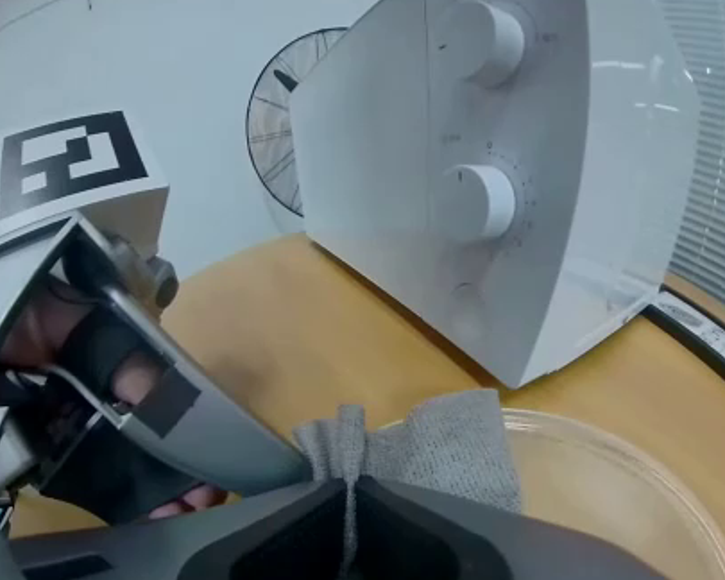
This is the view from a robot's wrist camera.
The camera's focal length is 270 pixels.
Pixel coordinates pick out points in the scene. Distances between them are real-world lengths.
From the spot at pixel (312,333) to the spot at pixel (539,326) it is 180 mm.
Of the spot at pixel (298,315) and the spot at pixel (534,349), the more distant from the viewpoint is the spot at pixel (298,315).
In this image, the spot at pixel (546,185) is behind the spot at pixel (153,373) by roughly 34 mm.
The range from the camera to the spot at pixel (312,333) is 239 mm.
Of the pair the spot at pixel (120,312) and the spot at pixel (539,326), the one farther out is the spot at pixel (539,326).
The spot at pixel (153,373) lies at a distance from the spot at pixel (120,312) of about 22 mm.
